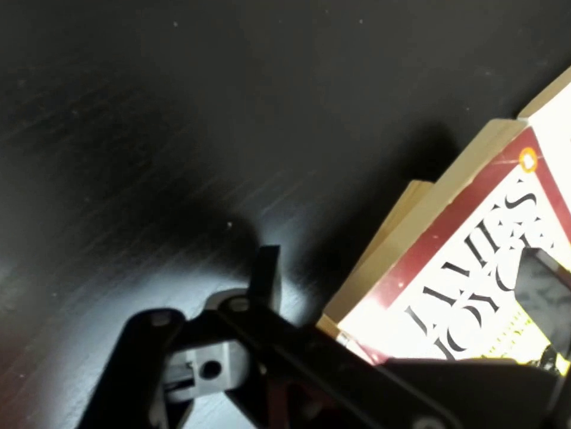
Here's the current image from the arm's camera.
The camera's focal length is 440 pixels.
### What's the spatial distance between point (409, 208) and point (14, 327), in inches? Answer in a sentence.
As the crow flies, point (409, 208) to point (14, 327) is 5.6 inches.

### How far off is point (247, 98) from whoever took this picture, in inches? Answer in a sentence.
The depth of point (247, 98) is 6.0 inches.

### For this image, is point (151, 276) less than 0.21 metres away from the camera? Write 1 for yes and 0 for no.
1

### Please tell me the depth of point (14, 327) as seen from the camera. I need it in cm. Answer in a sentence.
Looking through the camera, point (14, 327) is about 13.8 centimetres away.

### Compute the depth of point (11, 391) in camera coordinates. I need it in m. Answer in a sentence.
In camera coordinates, point (11, 391) has a depth of 0.141 metres.

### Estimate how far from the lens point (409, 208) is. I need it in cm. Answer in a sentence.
Point (409, 208) lies at roughly 17.7 centimetres from the camera.

